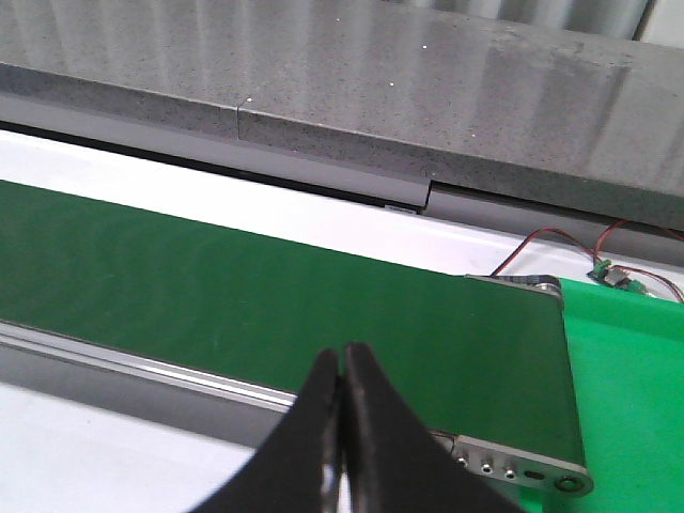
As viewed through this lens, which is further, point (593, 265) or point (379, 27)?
point (379, 27)

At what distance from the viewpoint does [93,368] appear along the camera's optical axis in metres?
0.352

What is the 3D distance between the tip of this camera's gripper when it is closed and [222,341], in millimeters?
255

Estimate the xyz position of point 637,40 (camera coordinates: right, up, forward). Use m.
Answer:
(0.589, 0.402, 1.046)

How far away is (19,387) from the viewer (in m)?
0.395

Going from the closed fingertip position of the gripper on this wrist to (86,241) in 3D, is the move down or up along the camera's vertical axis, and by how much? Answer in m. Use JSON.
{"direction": "up", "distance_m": 0.034}

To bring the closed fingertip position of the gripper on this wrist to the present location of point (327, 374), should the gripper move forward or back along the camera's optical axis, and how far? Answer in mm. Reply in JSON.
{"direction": "back", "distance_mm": 19}

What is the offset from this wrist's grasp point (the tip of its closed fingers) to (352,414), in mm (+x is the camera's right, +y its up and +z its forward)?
(-1, 3, -27)

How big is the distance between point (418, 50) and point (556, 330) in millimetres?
570

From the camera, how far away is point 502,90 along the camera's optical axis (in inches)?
28.54

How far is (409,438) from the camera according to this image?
0.251 feet

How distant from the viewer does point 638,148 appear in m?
0.611

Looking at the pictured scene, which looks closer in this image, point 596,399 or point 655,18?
point 596,399

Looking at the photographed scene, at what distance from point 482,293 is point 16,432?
0.353 m

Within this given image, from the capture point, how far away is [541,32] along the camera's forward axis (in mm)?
989

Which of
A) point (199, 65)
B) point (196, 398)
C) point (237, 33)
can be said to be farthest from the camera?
point (237, 33)

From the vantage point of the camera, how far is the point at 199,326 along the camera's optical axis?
1.196 feet

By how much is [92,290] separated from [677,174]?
57.9cm

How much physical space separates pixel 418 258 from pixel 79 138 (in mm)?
451

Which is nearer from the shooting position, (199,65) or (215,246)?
(215,246)

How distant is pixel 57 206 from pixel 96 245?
0.230ft

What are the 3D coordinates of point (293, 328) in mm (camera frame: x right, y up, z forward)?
(-32, -60, 371)

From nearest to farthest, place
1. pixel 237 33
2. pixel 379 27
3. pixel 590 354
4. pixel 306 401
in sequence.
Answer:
pixel 306 401 → pixel 590 354 → pixel 237 33 → pixel 379 27

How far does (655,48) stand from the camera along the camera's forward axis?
0.982 m

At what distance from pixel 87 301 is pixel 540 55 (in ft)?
2.611

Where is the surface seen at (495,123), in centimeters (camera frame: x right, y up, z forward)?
(18.7, 14.4, 63.0)

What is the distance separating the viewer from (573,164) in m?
0.564
